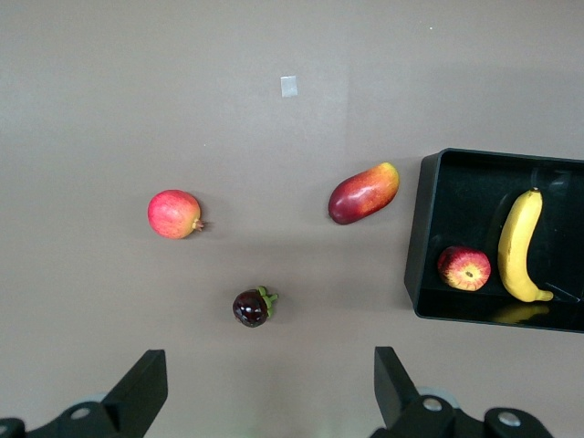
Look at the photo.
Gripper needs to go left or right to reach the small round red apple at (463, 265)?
Should be right.
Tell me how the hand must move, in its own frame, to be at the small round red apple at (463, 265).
It's 10.3 inches right, 1.3 inches down and 14.3 inches forward in the gripper's frame.
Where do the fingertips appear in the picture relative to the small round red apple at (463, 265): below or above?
In the picture, the fingertips are below the small round red apple at (463, 265).
